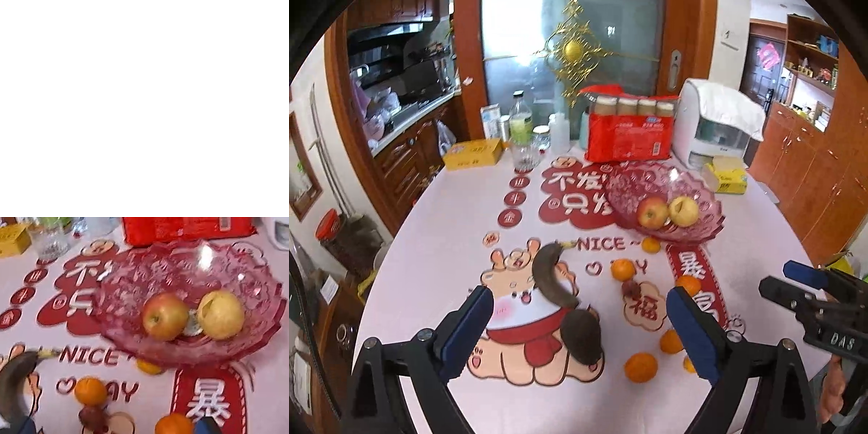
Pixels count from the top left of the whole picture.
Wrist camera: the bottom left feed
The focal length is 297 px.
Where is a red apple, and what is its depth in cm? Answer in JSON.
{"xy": [165, 316], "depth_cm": 38.5}
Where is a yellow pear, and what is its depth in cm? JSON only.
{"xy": [221, 315], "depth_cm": 36.1}
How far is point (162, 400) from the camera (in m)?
0.363
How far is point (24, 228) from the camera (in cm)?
71.4
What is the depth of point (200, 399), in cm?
35.3
